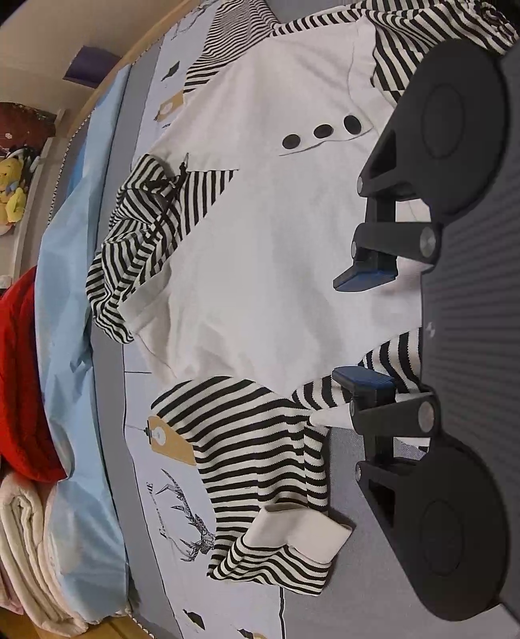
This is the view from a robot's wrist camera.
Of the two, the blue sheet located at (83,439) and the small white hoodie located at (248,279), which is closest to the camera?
the small white hoodie
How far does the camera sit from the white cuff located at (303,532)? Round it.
27 cm
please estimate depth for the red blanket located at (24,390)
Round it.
55 cm
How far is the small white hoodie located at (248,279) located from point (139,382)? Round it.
29 cm
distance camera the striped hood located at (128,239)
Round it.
42 cm
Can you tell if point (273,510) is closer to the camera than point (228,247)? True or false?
true
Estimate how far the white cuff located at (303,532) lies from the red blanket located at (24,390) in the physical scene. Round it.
71 cm
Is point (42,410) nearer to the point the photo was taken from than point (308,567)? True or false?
false
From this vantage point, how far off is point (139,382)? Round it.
47 cm
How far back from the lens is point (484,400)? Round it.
4 cm
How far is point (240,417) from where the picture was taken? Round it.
31 cm
